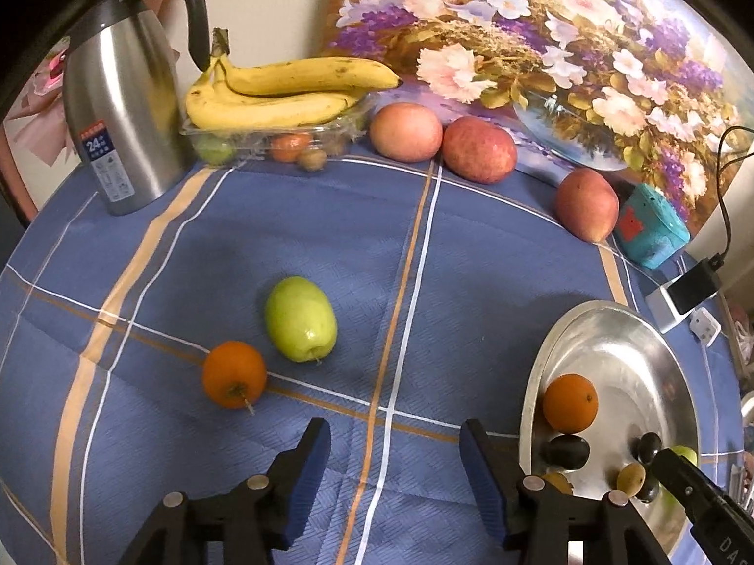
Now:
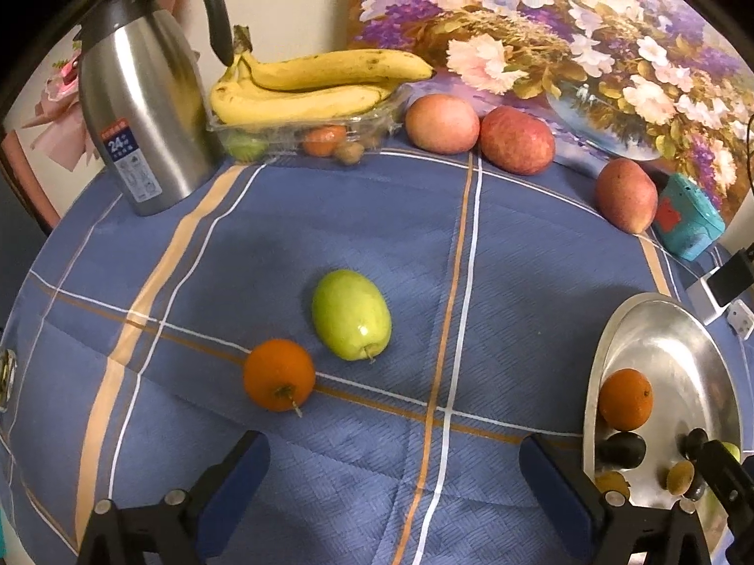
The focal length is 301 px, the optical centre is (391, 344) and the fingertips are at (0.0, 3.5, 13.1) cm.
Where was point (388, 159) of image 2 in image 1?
[350, 166]
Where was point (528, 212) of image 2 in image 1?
[482, 221]
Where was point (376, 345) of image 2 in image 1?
[321, 348]
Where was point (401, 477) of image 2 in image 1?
[345, 471]
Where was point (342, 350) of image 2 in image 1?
[290, 353]
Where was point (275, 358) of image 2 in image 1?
[230, 359]
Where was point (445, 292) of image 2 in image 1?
[392, 300]
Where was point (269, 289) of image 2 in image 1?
[228, 293]
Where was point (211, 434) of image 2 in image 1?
[173, 430]
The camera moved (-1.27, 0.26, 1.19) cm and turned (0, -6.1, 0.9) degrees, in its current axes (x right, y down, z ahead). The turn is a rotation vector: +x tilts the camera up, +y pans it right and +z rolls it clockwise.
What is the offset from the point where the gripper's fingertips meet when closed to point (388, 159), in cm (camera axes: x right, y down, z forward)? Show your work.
Same point in image 1: (350, 166)
Lens distortion: too large to triangulate
Depth by eye ≈ 24.0 cm
Right of the camera ≈ -0.3 cm
Down from the camera ≈ -17.1 cm
Offset = (right, down, depth) − fingertips = (-0.3, -17.1, 24.0) − (0.0, 3.5, 13.1) = (-0.3, -20.6, 10.9) cm
Is that point where the fingertips would close? no
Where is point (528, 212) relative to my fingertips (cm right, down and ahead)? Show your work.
Same point in image 1: (482, 221)
Lens distortion: too large to triangulate
Depth by eye ≈ 22.0 cm
Right of the camera ≈ 11.6 cm
Down from the camera ≈ -11.3 cm
Offset = (right, down, depth) − fingertips = (11.6, -11.3, 22.0) − (0.0, 3.5, 13.1) = (11.6, -14.8, 8.9) cm
Is that point where the fingertips would close? no
